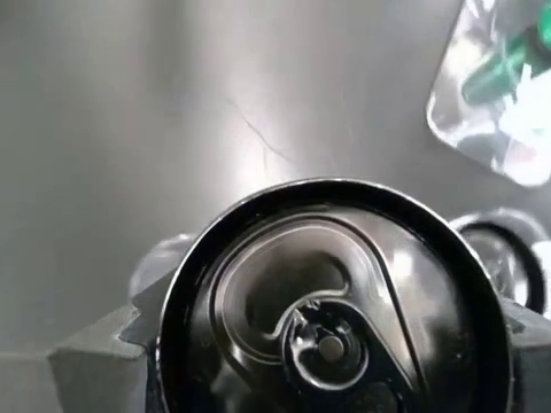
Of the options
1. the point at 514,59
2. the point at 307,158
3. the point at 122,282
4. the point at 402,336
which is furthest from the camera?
the point at 514,59

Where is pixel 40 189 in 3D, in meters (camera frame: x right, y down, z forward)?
(-0.182, -0.013, 0.280)

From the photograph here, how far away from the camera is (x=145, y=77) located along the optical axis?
0.321 meters

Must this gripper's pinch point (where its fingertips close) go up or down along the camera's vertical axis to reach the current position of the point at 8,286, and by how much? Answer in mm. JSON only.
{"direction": "down", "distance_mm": 38}

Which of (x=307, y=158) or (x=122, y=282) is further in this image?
(x=307, y=158)

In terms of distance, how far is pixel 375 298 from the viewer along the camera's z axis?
2.65 inches

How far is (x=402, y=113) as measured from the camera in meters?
0.369

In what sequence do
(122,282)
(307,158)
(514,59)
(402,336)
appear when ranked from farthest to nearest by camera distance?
1. (514,59)
2. (307,158)
3. (122,282)
4. (402,336)

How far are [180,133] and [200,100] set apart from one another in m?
0.036

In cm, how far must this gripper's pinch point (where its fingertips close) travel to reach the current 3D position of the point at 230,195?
20.9

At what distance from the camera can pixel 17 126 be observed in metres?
0.288

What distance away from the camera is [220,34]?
347 mm

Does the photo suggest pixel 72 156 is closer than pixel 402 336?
No

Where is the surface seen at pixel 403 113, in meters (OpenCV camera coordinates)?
(0.124, -0.091, 0.369)

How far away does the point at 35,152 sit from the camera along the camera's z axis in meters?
0.286

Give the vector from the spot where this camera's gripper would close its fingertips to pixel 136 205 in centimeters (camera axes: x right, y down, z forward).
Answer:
(-11.7, -2.0, 18.3)

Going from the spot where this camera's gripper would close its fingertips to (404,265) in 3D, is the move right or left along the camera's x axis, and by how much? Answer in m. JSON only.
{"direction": "right", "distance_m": 0.018}

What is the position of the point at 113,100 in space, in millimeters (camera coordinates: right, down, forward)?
(-137, -90, 310)

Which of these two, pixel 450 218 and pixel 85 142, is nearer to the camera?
pixel 85 142

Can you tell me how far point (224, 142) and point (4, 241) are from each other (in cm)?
18.5

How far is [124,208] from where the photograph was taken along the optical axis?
0.290m

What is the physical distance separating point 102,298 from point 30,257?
6.2 centimetres

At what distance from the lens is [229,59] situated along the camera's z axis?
34.2cm

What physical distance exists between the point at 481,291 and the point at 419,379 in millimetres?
20

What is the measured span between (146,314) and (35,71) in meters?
0.320

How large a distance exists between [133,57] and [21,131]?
11.1 centimetres

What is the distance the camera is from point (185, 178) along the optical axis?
307 millimetres
